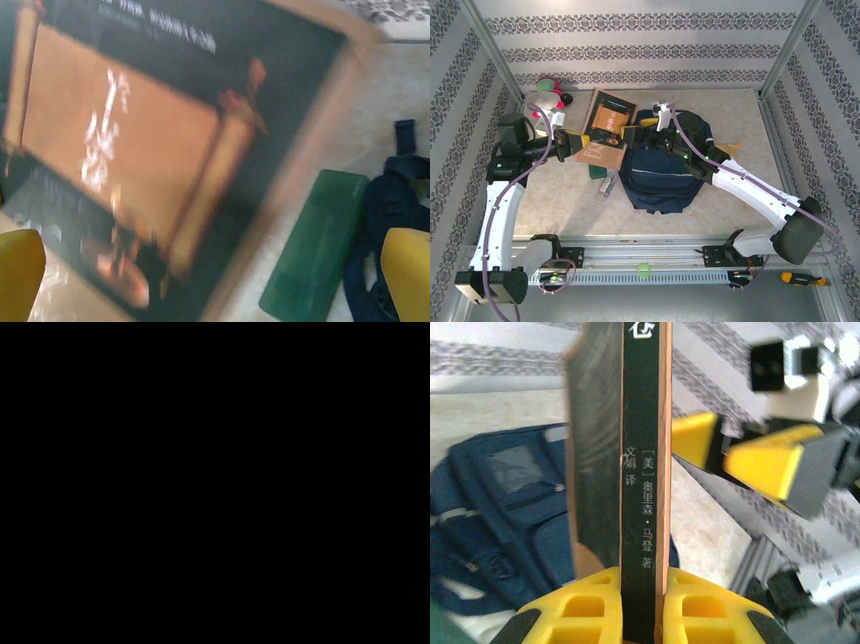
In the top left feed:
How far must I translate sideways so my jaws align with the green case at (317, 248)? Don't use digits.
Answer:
right by twelve centimetres
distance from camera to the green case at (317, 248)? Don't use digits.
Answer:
forty centimetres
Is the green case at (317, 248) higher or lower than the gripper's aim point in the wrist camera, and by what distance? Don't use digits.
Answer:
down by twenty-four centimetres
